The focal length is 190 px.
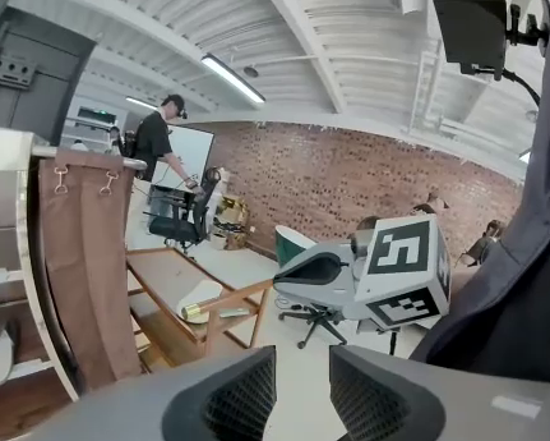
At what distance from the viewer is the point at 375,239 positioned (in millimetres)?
168

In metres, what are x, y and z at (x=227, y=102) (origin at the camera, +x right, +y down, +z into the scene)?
(-1.194, -2.884, 4.517)

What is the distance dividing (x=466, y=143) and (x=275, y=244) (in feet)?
11.879

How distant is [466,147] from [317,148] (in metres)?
2.450

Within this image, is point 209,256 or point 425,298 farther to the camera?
point 209,256

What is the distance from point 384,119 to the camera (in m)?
2.804

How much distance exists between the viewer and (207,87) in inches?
155.30

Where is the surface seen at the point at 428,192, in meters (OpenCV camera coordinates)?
(2.244, -0.508, 2.366)

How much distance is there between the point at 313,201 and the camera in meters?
3.252

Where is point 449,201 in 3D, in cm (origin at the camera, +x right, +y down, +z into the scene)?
(253.2, -39.3, 218.5)

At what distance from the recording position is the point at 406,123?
2.613 m

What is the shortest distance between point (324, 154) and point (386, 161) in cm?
103.8

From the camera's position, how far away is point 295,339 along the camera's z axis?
145.9cm

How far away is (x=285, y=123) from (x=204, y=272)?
3674mm

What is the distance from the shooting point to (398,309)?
5.01 inches

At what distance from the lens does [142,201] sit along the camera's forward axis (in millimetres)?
1840

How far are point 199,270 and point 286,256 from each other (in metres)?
1.797

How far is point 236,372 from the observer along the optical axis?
0.070 meters

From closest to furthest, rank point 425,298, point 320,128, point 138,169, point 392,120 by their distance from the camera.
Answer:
point 425,298 < point 138,169 < point 392,120 < point 320,128

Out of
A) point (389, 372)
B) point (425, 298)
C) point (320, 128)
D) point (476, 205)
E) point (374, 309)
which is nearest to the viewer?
point (389, 372)

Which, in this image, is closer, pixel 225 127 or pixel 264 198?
pixel 264 198

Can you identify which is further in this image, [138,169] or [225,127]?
[225,127]

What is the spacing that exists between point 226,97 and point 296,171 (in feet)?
8.662
